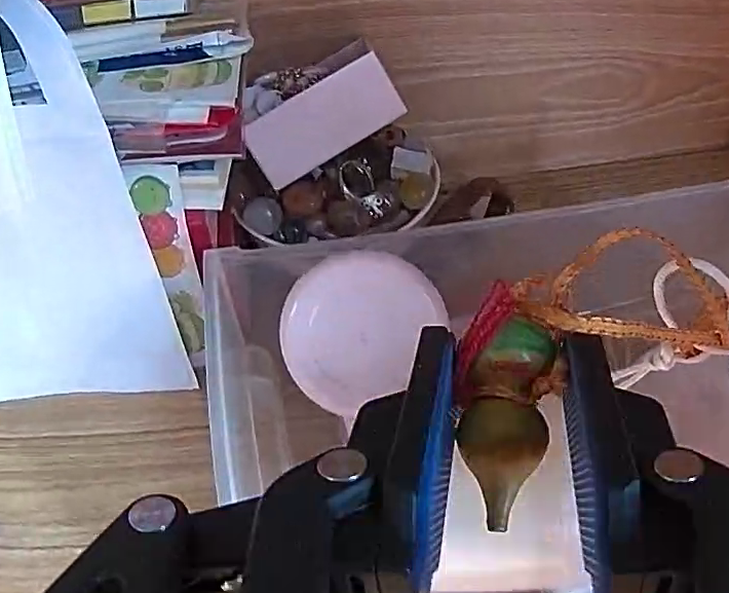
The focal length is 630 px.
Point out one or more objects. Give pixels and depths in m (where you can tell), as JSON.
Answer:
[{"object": "pale pink disc", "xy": [359, 330], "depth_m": 0.223}, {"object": "green gourd pendant", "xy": [503, 411], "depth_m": 0.107}, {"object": "orange braided cord", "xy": [620, 266]}]

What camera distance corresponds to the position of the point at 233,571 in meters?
0.075

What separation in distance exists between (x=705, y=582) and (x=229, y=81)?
0.717 ft

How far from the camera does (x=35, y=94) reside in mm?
176

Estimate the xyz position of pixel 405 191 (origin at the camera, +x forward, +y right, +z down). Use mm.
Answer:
(302, 19, -50)

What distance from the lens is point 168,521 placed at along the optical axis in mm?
76

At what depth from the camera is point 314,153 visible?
28.2 centimetres

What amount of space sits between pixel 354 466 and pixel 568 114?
348 millimetres

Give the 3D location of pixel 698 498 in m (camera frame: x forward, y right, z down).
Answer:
(0.068, 0.039, 0.027)

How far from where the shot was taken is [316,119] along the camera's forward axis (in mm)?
273

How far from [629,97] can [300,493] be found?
0.378 m

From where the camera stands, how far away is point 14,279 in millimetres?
238

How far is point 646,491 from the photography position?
0.074 meters

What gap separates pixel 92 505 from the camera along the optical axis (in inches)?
10.00

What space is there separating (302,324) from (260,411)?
63 millimetres

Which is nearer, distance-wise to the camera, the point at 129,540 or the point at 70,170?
the point at 129,540

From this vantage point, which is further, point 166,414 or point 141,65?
point 166,414

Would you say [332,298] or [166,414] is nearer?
[332,298]
